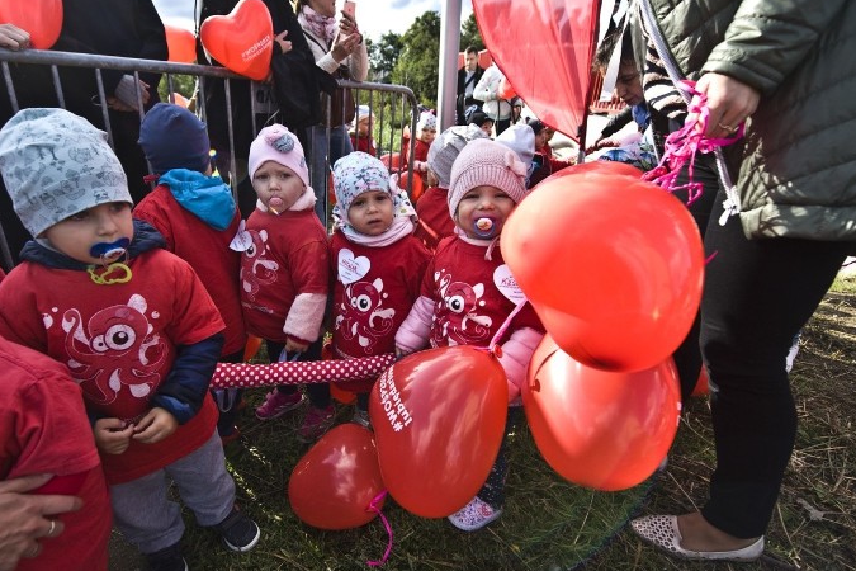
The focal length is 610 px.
> Which is further into the scene, the gray knit hat @ <56, 166> or the round red balloon @ <606, 268>? Tell me briefly.
The gray knit hat, I'd say.
> Straight-line distance, the gray knit hat @ <56, 166> to the child wearing pink hat @ <478, 293>, in centimetres? Tell me briefly.
Straight line: 79 cm.
> Okay, the surface at <202, 489> versus the pink patterned ribbon @ <298, 372>: which one's closer to the camera? Answer in a sentence.
The closer one is the surface at <202, 489>.
> Could you work out the distance between the pink patterned ribbon @ <298, 372> and the black trousers @ <755, 362>, in centimetres? Tell me briefly.
Roughly 89 cm.
> How far off is the child wearing pink hat @ <478, 293> from whoever took this picture, in centimetres? Answer in a sentence.
The child wearing pink hat @ <478, 293> sits about 124 cm away.
> From where this photo was taken, how far away is the black trousers @ <755, 362>, in centimetres? Tell me briefly.
Estimated at 99 cm.
> How far is the surface at <499, 529> from me, looking through this camera, in centimetres? Tell me briefly.
Around 130 cm.
> How far off is the round red balloon @ <606, 268> from the surface at <349, 492>, in centimetres? Answer in a sentence.
It's about 71 cm.
